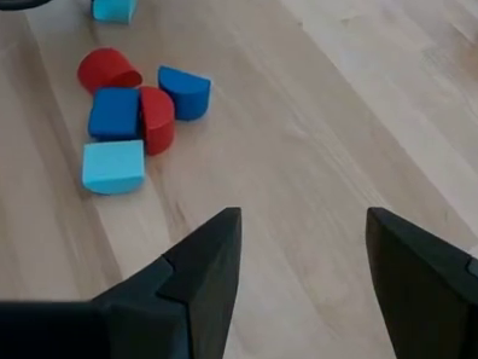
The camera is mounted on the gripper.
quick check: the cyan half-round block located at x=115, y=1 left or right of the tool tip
Confirmed: left.

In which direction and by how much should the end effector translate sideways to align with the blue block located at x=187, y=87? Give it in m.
It comes to 0.066 m to the left.

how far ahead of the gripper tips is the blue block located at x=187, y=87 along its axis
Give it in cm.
18.0 cm from the fingertips.

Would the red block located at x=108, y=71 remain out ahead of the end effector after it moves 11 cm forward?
Yes.

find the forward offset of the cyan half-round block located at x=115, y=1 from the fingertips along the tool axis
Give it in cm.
Estimated 26.6 cm.

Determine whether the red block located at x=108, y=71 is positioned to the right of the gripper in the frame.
No.

